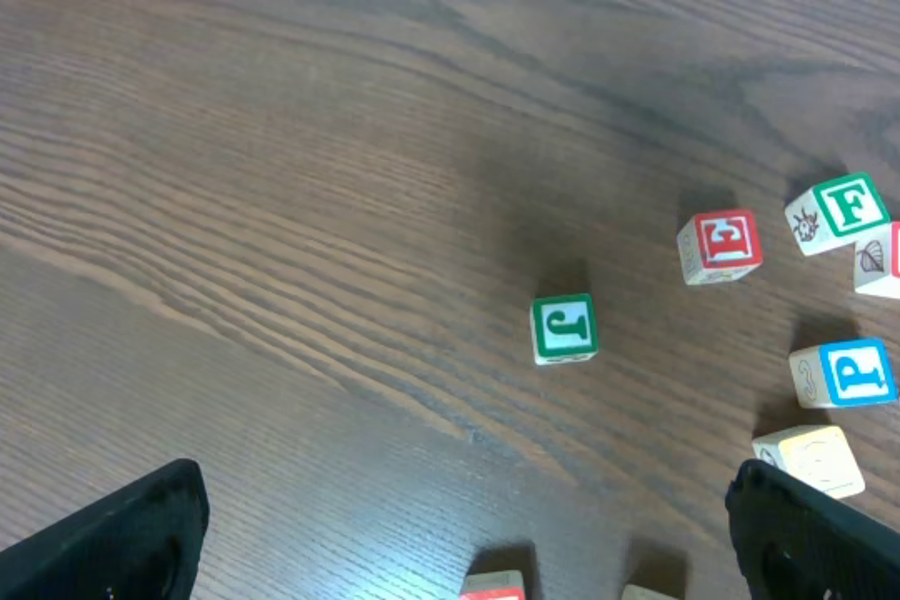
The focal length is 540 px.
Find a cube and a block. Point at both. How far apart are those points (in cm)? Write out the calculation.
Cube: pixel (842, 369), depth ≈ 25.5 cm
Block: pixel (837, 209), depth ≈ 27.2 cm
Offset across the image ≈ 8.0 cm
Depth offset = 27.2 − 25.5 = 1.7 cm
Distance = √(offset across the image² + depth offset²) = √(8.0² + 1.7²) = 8.2 cm
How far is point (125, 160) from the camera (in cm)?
35.1
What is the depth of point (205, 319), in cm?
32.1
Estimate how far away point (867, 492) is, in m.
0.27
